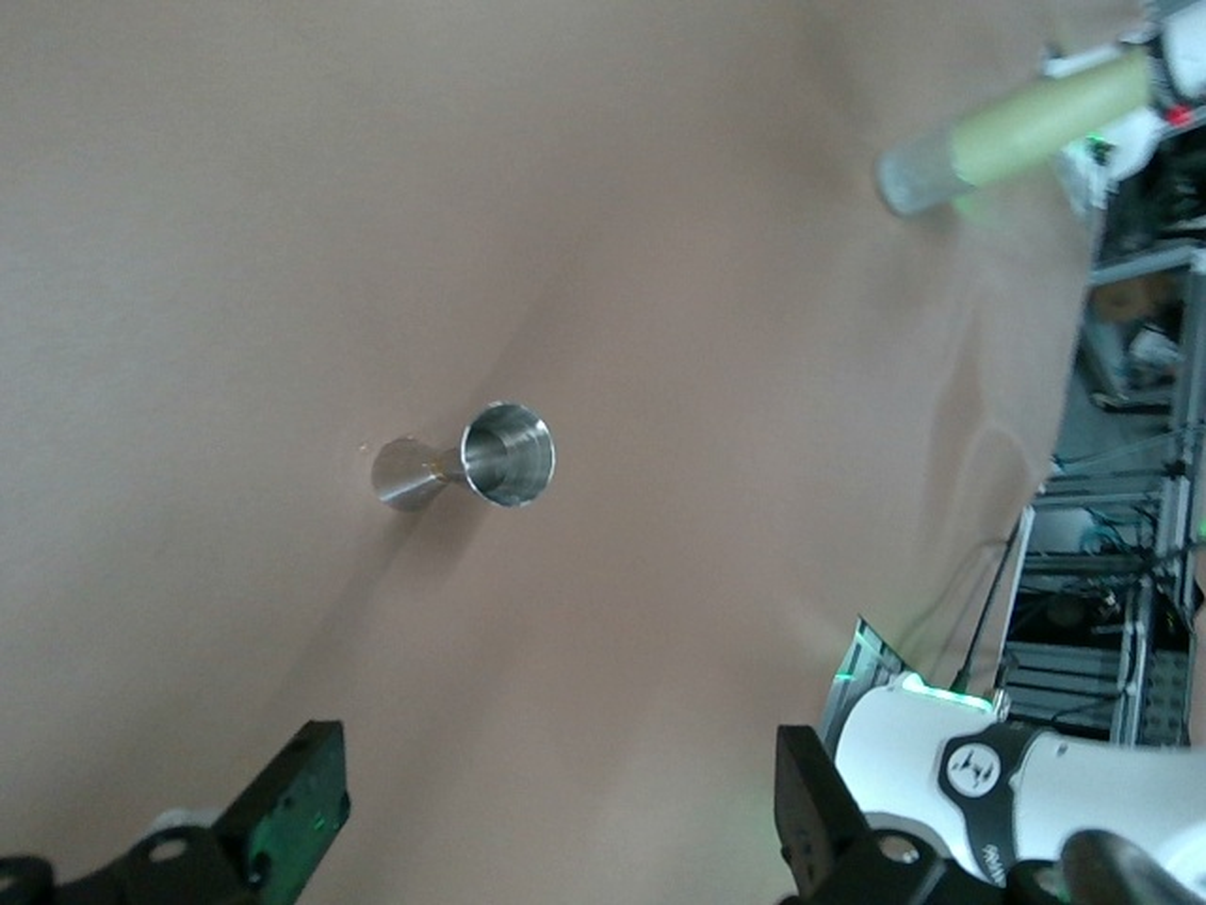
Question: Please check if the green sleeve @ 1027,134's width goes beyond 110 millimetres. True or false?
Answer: False

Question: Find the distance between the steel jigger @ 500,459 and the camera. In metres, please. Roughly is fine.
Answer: 0.36 metres

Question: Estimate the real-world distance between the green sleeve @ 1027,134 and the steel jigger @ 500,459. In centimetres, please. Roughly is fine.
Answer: 60 centimetres

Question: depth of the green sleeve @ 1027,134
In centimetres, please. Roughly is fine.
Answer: 65 centimetres

